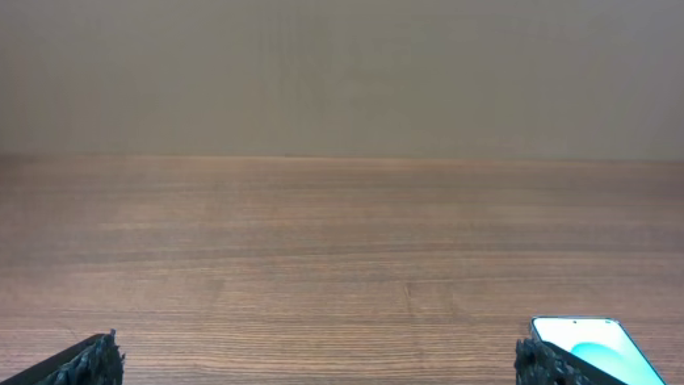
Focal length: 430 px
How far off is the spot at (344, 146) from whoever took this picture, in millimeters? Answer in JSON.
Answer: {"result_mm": 627}
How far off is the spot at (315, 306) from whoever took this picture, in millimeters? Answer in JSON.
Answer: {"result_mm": 353}
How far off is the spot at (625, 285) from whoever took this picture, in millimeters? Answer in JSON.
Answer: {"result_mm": 395}
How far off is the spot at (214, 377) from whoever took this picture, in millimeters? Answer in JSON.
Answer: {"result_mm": 287}
